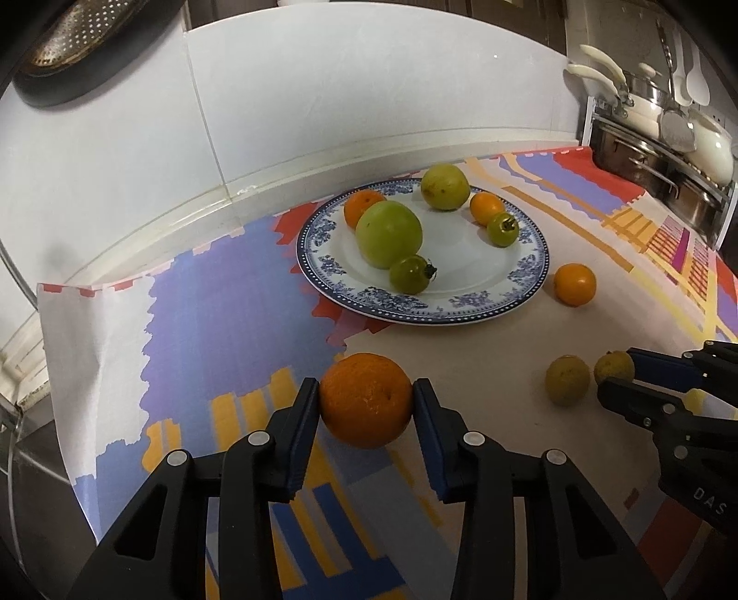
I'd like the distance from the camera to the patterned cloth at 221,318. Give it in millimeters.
197 millimeters
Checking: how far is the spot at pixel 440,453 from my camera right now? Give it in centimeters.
7.2 centimeters
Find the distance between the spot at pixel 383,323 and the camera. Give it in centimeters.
17.9 centimeters
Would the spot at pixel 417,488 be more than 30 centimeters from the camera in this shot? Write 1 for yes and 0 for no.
0
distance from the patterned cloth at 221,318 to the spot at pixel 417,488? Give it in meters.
0.177 meters
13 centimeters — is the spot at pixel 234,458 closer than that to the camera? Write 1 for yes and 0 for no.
1
